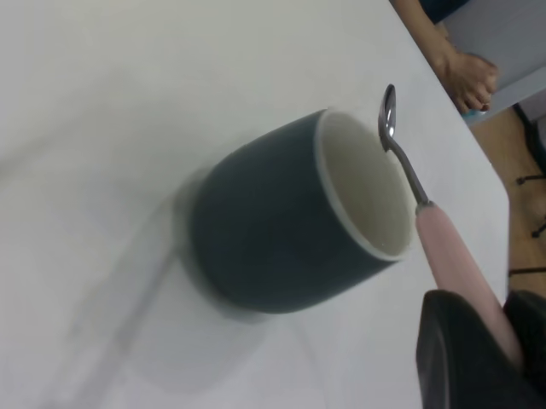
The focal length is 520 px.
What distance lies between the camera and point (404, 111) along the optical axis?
59.0cm

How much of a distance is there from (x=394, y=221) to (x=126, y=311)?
0.132 meters

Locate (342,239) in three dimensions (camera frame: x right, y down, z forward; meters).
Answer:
(0.027, 0.012, 0.219)

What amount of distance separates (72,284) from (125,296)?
0.025 metres

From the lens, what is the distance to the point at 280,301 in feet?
0.837

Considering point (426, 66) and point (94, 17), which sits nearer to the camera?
point (94, 17)

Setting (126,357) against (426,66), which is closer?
(126,357)

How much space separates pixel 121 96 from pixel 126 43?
0.038 m

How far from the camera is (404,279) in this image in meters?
0.434

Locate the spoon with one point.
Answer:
(403, 153)

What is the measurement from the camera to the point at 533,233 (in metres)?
3.592

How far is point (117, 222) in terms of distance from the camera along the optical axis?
0.241 metres

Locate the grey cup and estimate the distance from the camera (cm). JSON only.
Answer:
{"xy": [273, 230], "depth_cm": 23.1}

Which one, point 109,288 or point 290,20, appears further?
point 290,20

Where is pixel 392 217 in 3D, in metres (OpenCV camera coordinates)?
(0.056, 0.004, 0.259)

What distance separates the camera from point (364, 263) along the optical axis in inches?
9.00

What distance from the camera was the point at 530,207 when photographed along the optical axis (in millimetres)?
3765

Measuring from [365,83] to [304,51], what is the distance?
0.102 metres

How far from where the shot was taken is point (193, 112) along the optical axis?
31.0 cm
